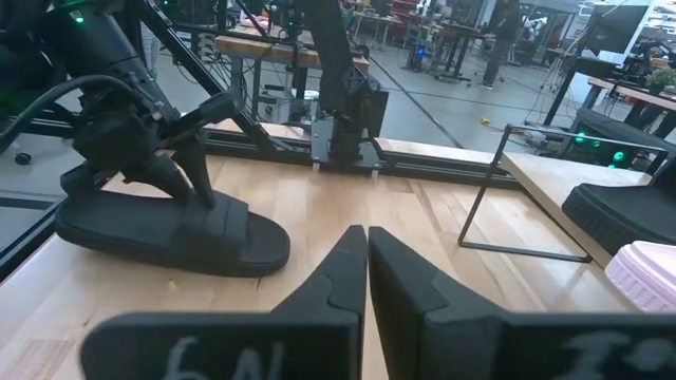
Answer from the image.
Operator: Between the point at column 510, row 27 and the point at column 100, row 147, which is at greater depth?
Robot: The point at column 510, row 27
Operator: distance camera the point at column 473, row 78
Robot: Roughly 189.3 inches
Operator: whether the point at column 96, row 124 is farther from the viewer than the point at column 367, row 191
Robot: No
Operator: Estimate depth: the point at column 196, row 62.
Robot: Roughly 20.8 inches
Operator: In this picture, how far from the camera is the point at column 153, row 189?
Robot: Roughly 18.9 inches
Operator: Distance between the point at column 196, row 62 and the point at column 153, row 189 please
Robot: Roughly 8.1 inches
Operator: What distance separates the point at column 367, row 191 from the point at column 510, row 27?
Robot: Roughly 193.9 inches
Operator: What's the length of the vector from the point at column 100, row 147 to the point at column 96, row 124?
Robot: Roughly 0.9 inches
